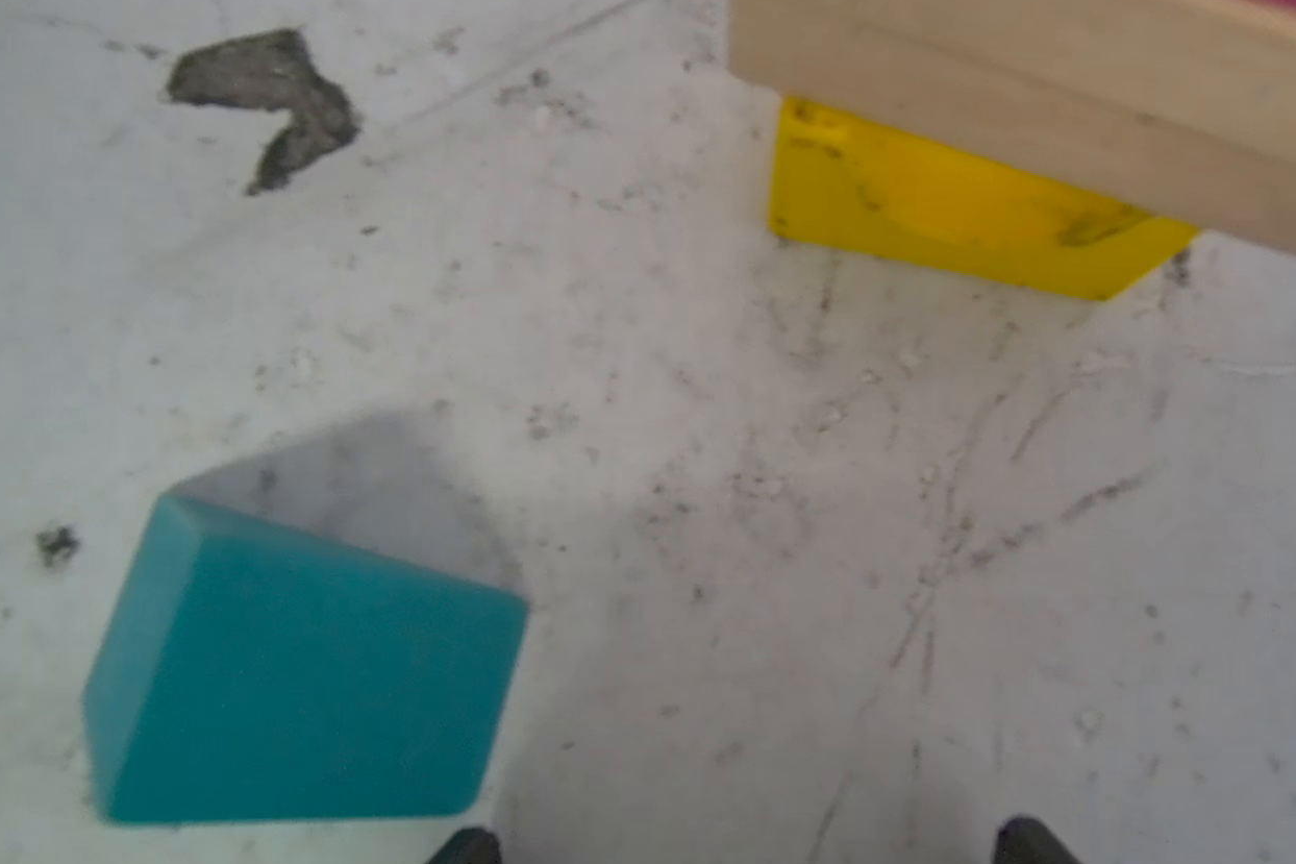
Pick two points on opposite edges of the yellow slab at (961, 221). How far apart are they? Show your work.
True span ≈ 5.6 cm
Edges: (776, 162), (1137, 278)
Apparent span = √((1137 − 776)² + (278 − 162)²) = 379 px
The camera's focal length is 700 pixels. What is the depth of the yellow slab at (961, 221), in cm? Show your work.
Depth = focal length × true span / apparent span = 700 × 5.6 / 379 = 10.3 cm
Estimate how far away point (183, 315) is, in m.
0.111
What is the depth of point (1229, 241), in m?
0.119
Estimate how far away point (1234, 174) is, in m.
0.076
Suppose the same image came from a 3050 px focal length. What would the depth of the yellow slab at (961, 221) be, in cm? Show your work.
Depth = focal length × true span / apparent span = 3050 × 5.6 / 379 = 45.1 cm
